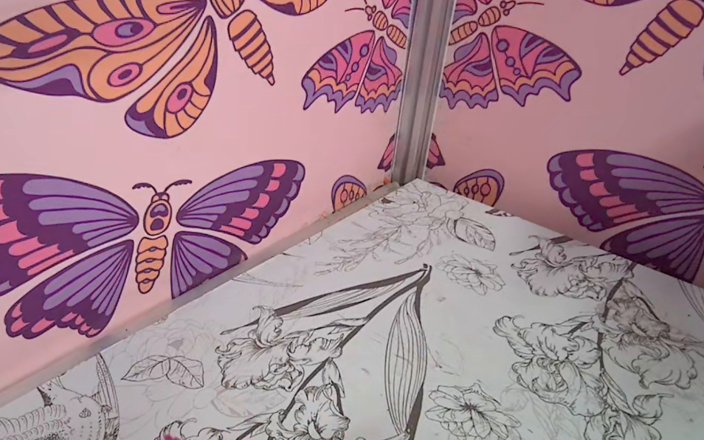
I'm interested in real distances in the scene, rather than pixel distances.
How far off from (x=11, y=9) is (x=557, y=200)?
1.918 feet

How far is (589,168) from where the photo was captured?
2.025ft

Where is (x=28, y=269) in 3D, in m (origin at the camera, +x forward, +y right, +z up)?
(0.349, -0.254, -0.035)

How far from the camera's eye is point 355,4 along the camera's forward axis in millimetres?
563

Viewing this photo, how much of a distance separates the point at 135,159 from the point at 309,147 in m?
0.220

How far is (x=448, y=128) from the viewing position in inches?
27.96

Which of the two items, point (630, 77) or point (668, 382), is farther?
point (630, 77)

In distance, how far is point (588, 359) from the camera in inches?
17.50

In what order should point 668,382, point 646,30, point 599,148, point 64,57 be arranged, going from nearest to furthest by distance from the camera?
point 64,57, point 668,382, point 646,30, point 599,148

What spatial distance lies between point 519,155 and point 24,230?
1.812 ft

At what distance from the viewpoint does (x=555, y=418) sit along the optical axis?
38.7 centimetres

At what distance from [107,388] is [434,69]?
1.687 feet

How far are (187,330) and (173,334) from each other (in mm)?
13

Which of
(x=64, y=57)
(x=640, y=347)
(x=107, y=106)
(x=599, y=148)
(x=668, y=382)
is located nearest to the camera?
(x=64, y=57)

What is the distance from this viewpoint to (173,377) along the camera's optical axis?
0.370 m

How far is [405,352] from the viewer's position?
426 millimetres

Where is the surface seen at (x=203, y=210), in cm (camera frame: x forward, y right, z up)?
(47.6, -15.0, 0.8)

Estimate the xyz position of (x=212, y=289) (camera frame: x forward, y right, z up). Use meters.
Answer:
(0.486, -0.145, -0.066)

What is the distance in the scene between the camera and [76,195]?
0.366m

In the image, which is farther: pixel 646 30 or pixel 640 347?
pixel 646 30

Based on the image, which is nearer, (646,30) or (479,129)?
(646,30)

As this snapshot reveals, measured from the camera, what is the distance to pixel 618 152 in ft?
1.947

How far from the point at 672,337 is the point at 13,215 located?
1.807ft
